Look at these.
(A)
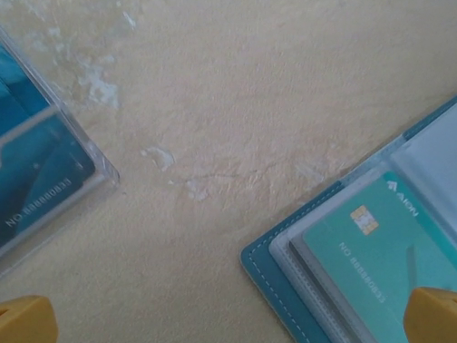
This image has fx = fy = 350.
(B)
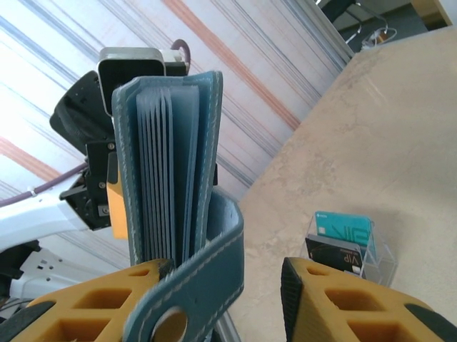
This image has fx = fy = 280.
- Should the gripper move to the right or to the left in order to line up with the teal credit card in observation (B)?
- right
